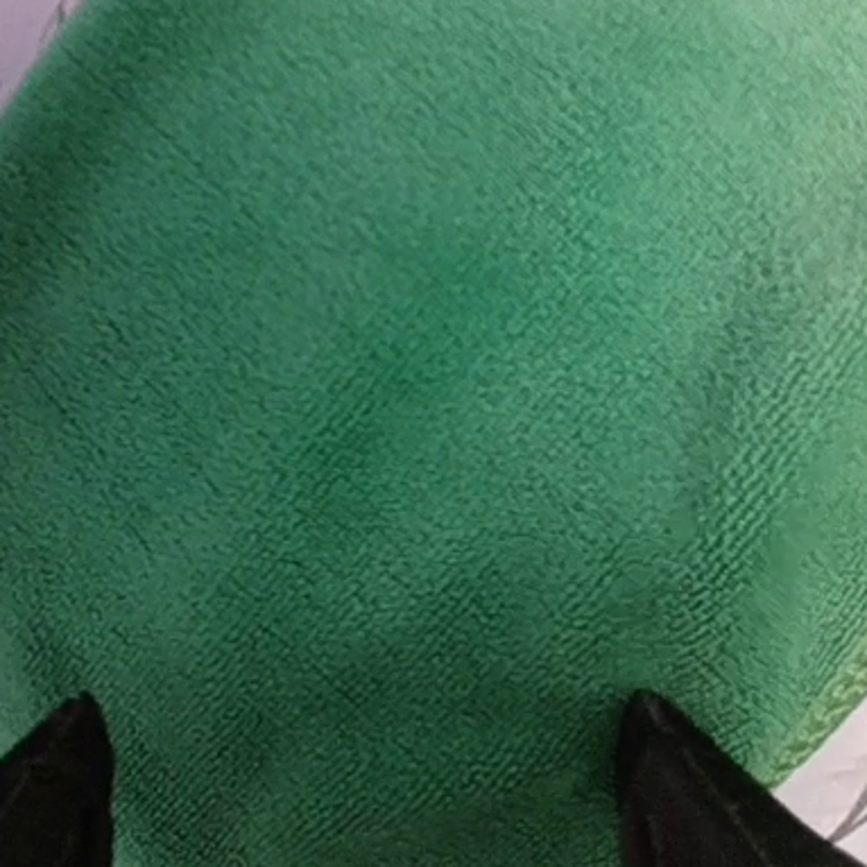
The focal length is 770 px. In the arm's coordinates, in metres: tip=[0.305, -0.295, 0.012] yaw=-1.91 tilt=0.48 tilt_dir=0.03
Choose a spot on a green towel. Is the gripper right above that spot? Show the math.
Green towel: pixel (514, 286)
Where the gripper would land: (373, 729)
Offset right in the picture ≈ 0.019 m
Offset up in the picture ≈ 0.061 m
Picture right, in the arm's axes = (cos(yaw), sin(yaw)) = (cos(-1.91), sin(-1.91)) = (-0.333, -0.943)
Picture up, in the arm's axes = (-sin(yaw), cos(yaw)) = (0.943, -0.333)
Move = offset right · picture right + offset up · picture up = 0.019 · (-0.333, -0.943) + 0.061 · (0.943, -0.333) = (0.051, -0.038) m
Goal = tip + move = (0.305, -0.295) + (0.051, -0.038) = (0.356, -0.333) m
Length of the move = √(0.051² + (-0.038)²) = 0.064 m
Lined up (within 0.02 m)? 0.064 ≥ 0.02, so no
